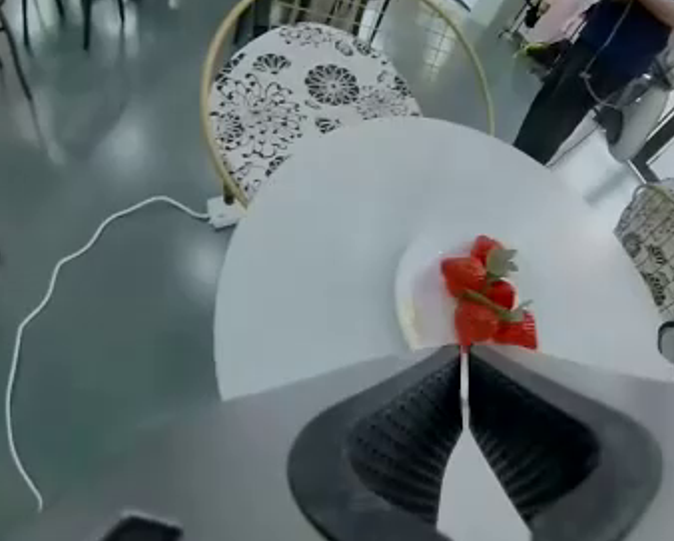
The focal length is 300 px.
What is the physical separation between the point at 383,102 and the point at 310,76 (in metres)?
0.154

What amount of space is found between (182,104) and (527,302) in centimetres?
138.4

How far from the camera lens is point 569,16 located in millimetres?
1943

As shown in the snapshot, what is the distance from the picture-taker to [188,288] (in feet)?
2.818

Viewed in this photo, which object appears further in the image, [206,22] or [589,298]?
[206,22]

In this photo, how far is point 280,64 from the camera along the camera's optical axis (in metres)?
0.460

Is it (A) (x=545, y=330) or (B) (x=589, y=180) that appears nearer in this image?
(A) (x=545, y=330)

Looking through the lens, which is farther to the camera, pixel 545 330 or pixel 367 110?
pixel 367 110

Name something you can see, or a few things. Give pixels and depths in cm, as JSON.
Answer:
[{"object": "plate", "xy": [421, 296], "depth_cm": 22.3}]

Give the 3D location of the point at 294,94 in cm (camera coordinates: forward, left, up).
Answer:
(48.4, 9.1, 29.1)

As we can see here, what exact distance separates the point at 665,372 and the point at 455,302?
0.296 metres

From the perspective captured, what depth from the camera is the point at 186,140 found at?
1.065 meters

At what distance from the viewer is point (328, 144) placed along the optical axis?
27.2cm

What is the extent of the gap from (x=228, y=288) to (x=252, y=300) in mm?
16

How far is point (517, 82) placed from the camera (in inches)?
89.96

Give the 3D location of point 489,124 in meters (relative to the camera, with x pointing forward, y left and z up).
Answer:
(0.514, -0.300, 0.299)

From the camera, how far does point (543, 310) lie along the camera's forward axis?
23.7cm

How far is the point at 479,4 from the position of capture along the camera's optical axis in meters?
3.050
